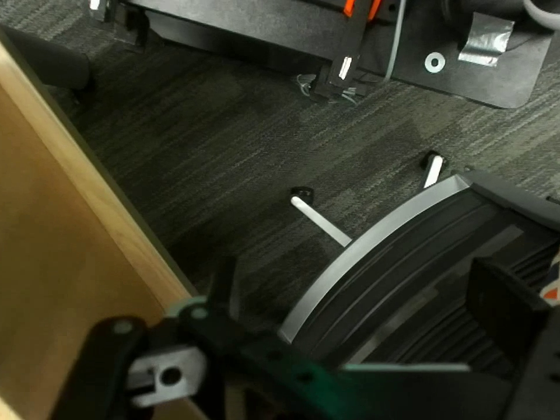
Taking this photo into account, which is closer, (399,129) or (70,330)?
(70,330)

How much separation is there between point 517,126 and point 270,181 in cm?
72.8

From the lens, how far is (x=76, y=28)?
1.122 metres

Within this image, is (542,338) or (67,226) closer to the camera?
(542,338)

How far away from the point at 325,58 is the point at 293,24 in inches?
1.74

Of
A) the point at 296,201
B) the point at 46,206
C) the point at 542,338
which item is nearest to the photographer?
the point at 542,338

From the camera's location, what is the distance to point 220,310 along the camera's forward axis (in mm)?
118

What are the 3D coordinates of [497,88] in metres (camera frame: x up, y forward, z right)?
(0.121, 0.430, 0.217)

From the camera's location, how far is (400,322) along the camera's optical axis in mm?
596

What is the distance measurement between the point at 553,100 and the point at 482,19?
102.2 cm

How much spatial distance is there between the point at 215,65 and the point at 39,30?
46.6 centimetres

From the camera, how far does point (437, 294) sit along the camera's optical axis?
0.589 metres

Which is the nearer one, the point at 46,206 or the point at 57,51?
the point at 46,206

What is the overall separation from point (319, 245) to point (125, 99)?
68.6 centimetres

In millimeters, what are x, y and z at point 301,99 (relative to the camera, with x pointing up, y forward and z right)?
(307, 1191, 60)

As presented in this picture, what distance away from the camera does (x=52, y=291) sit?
0.354m

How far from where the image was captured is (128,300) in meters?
0.457

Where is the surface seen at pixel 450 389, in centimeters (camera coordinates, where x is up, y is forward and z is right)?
(-3.8, 9.0, 3.5)

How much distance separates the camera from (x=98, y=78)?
3.769 feet

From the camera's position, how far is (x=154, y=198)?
1222 millimetres

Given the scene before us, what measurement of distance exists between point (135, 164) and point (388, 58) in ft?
3.076

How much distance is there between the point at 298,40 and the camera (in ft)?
1.351

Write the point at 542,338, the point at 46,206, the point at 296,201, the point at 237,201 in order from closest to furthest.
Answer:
the point at 542,338, the point at 46,206, the point at 296,201, the point at 237,201
